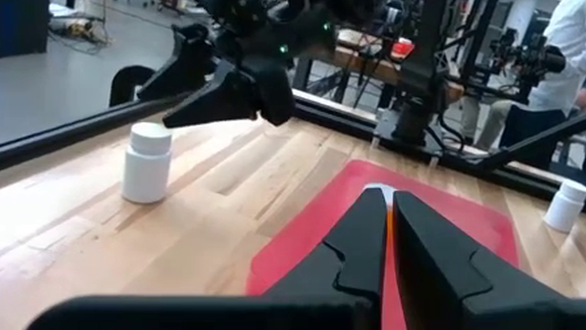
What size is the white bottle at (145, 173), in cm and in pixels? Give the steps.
Physical size ≈ 7.9 cm
Edges: (141, 203), (152, 122)
Size in the image = sqrt((152 - 141)^2 + (203 - 122)^2) = 82 px
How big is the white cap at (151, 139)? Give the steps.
Physical size ≈ 3.2 cm
Edges: (151, 122), (151, 155)
Size in the image = 155 - 122 = 33 px
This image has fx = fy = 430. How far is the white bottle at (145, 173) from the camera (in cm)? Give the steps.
Distance = focal length * physical size / size in the image = 430 * 7.9 / 82 = 41.4 cm
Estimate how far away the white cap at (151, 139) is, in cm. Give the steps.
Distance = focal length * physical size / size in the image = 430 * 3.2 / 33 = 41.7 cm
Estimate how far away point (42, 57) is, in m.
2.972
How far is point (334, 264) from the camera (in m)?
0.068
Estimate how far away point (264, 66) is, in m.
0.369
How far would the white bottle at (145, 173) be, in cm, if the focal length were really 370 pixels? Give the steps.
Distance = focal length * physical size / size in the image = 370 * 7.9 / 82 = 35.6 cm
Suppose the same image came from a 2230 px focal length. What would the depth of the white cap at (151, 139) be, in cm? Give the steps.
Distance = focal length * physical size / size in the image = 2230 * 3.2 / 33 = 216.2 cm
